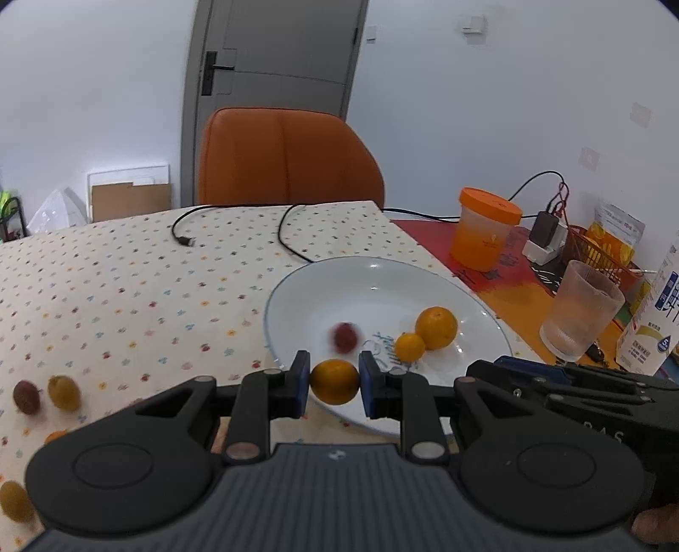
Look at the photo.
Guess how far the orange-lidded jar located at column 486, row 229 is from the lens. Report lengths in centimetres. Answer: 41.5
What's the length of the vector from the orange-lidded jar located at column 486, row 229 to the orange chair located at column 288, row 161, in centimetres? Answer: 44.9
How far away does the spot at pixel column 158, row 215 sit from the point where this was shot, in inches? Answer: 16.3
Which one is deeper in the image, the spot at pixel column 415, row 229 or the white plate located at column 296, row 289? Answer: spot at pixel column 415, row 229
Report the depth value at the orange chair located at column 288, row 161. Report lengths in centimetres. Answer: 66.2
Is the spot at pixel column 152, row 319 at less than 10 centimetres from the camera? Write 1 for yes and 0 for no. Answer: 0
